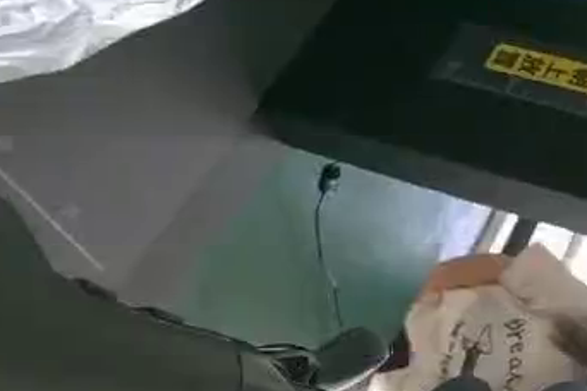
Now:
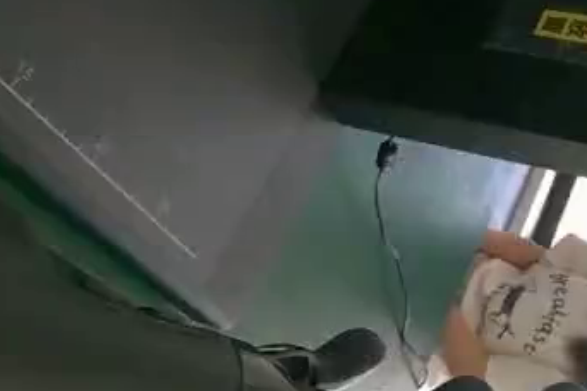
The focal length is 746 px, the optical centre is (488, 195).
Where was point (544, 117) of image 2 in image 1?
[487, 152]
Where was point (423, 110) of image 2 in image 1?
[363, 135]
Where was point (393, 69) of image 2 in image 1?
[338, 91]
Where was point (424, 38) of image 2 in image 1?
[373, 62]
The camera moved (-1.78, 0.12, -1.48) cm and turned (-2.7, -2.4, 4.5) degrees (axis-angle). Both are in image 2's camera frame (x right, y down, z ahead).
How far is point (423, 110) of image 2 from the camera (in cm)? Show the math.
In image 1: (363, 135)
Lens distortion: small
Without the rotation = (363, 135) rotated by (2.7, 2.4, -4.5) degrees = (389, 109)
Shift in x = 389 - 423 = -34 px
Pixels from centre = 389 - 488 = -99 px
Depth = (focal length * move right - pixels from centre * move ahead) / shift = (746 * (-1.78) - (-99) * (-1.48)) / (-34) = (-1327.88 - 146.52) / (-34) = -1474.4 / (-34) = 43.4 cm
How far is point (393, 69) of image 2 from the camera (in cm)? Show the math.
In image 1: (338, 91)
Lens distortion: small
Without the rotation = (338, 91) rotated by (2.7, 2.4, -4.5) degrees = (360, 67)
Shift in x = 360 - 393 = -33 px
Pixels from centre = 360 - 488 = -128 px
Depth = (focal length * move right - pixels from centre * move ahead) / shift = (746 * (-1.78) - (-128) * (-1.48)) / (-33) = (-1327.88 - 189.44) / (-33) = -1517.32 / (-33) = 46.0 cm
